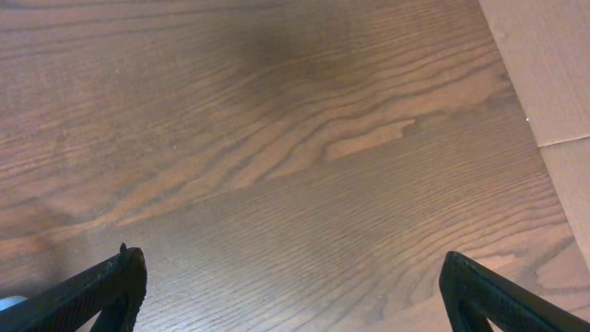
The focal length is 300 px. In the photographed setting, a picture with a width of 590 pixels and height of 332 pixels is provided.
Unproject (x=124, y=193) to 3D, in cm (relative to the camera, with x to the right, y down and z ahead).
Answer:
(-16.7, 2.8, 29.7)

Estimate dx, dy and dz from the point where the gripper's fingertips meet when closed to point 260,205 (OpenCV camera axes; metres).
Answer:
(-0.033, 0.008, 0.221)

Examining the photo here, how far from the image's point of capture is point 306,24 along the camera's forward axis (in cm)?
35.3

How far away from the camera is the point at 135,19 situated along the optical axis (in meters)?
0.322

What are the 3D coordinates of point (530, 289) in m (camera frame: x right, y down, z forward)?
(0.284, 0.148, 0.353)

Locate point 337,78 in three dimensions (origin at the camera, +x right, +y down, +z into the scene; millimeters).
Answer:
(53, -101, 350)

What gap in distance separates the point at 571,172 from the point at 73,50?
1.987 feet

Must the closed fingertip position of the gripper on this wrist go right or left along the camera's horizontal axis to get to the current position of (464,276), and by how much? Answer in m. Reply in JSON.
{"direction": "right", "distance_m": 0.049}

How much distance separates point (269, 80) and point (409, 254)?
251mm

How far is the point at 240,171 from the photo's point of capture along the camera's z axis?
31.8 cm

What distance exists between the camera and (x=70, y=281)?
0.227 ft

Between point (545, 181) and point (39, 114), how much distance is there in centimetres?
58.4

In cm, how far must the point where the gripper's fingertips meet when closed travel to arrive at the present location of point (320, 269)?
23.7

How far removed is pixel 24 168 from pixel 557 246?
1.971 ft

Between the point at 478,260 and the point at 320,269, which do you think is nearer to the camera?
the point at 320,269

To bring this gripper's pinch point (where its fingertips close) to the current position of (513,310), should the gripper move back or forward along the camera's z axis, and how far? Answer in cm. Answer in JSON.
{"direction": "back", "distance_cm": 2.9}

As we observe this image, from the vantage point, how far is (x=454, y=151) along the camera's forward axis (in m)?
0.362

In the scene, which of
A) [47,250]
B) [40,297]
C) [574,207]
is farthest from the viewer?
[574,207]

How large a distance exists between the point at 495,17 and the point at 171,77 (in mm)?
423

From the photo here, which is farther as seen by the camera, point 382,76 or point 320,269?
point 382,76

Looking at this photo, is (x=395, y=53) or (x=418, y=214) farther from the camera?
(x=395, y=53)

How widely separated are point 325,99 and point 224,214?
17.1 centimetres

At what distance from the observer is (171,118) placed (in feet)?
1.029

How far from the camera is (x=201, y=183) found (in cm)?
31.0

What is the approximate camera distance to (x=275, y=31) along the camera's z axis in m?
0.346

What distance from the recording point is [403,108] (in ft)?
1.177

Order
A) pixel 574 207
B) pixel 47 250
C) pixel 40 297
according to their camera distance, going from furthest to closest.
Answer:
pixel 574 207
pixel 47 250
pixel 40 297
